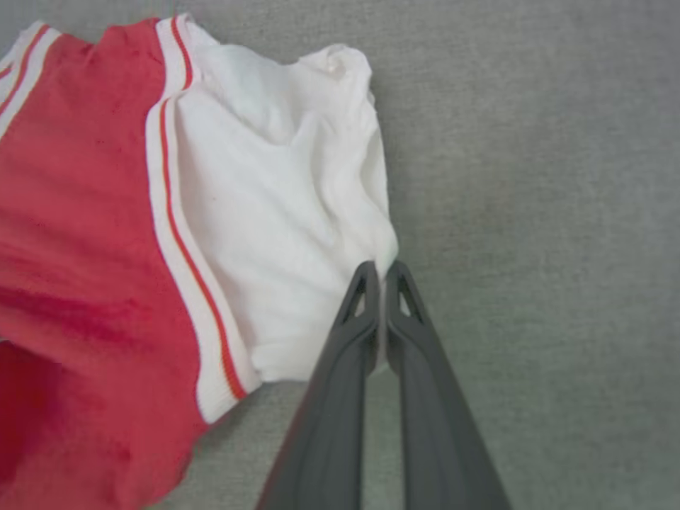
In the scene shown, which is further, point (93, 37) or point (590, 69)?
point (93, 37)

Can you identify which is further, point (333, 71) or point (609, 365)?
point (333, 71)

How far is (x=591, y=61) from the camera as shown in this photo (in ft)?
0.417

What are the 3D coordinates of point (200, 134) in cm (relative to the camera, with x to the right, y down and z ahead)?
(-5.3, -4.6, 13.8)

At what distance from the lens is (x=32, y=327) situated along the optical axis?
139 millimetres

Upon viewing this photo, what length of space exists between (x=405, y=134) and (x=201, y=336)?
0.108 m

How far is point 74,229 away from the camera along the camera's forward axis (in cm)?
14.4

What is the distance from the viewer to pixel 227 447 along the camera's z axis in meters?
0.132

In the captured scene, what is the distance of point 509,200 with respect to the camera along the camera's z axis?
0.125 meters

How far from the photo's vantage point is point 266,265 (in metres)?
0.128

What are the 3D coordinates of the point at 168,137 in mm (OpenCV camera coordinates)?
(-66, -46, 139)

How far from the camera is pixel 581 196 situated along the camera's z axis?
12.1cm

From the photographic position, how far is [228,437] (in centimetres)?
13.2

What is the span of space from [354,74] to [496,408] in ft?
0.448

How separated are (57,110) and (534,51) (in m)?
0.205

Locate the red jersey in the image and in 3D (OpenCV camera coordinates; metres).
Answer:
[53, 212], at (-0.115, -0.017, 0.147)

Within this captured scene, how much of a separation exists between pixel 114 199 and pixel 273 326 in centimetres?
8.3

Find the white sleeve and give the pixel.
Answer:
[265,212]

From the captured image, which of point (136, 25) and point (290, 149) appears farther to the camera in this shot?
point (136, 25)
